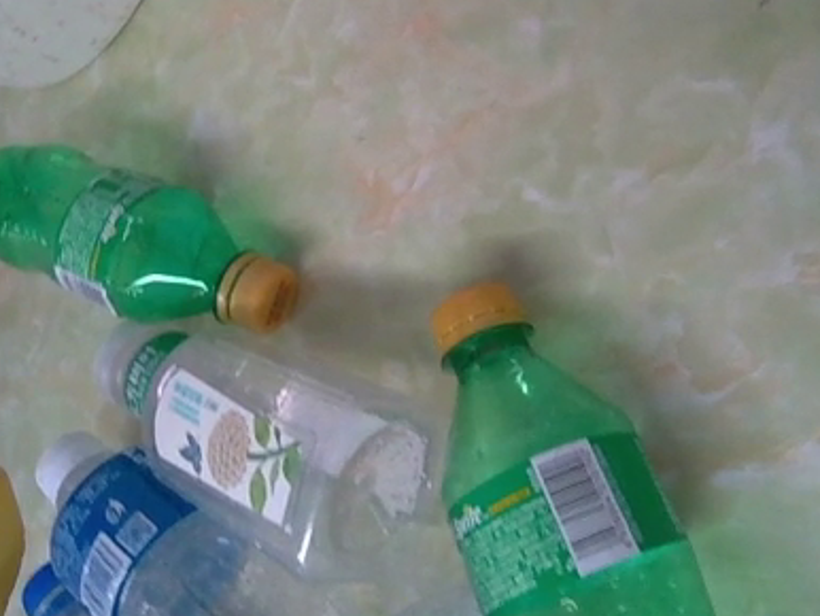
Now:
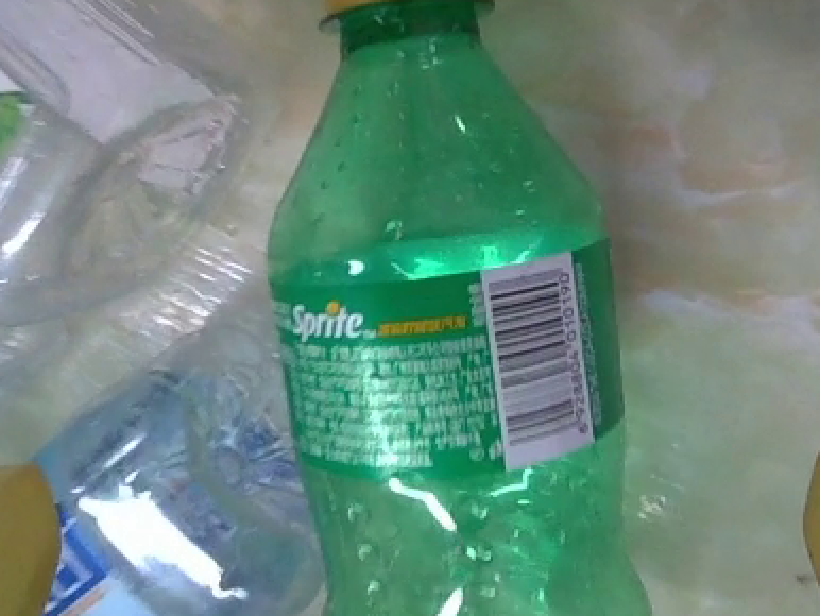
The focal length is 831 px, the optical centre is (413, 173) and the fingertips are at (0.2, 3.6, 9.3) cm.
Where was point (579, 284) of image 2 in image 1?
[600, 457]
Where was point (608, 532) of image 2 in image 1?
out of view
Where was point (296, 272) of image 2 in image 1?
[451, 504]
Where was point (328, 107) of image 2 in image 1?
[455, 410]
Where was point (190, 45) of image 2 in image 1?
[375, 399]
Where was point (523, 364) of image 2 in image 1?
[572, 509]
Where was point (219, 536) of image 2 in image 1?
out of view
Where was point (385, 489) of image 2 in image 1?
[520, 612]
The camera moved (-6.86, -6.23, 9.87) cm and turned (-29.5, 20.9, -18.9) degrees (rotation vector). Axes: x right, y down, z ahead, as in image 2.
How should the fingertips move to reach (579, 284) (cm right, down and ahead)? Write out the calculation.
In image 1: (600, 457)
Lens distortion: small
Corrected for the turn = (600, 457) rotated by (29.5, -20.9, 18.9) degrees = (263, 13)
Shift in x = 263 - 579 = -316 px
Pixels from centre = 263 - 413 = -150 px
Depth = (focal length * move right - pixels from centre * move ahead) / shift = (831 * (-6.86) - (-150) * 9.87) / (-316) = (-5700.66 - (-1480.5)) / (-316) = -4220.16 / (-316) = 13.4 cm
Right of the camera = (x - centre x) * depth / focal length = (579 - 413) * 13.4 / 831 = 2.7 cm
Down from the camera = (y - centre y) * depth / focal length = (284 - 173) * 13.4 / 831 = 1.8 cm
Offset = (right, down, depth) - fingertips = (2.7, 1.8, 13.4) - (0.2, 3.6, 9.3) = (2.5, -1.8, 4.1) cm
Between the fingers? no
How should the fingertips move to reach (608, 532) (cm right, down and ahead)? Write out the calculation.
In image 1: out of view, so can't triangulate
Depth by eye ~ 14.0 cm
Right of the camera = (x - centre x) * depth / focal length = (608 - 413) * 14.0 / 831 = 3.3 cm
Down from the camera = (y - centre y) * depth / focal length = (532 - 173) * 14.0 / 831 = 6.0 cm
Offset = (right, down, depth) - fingertips = (3.3, 6.0, 14.0) - (0.2, 3.6, 9.3) = (3.1, 2.4, 4.7) cm
Between the fingers? no
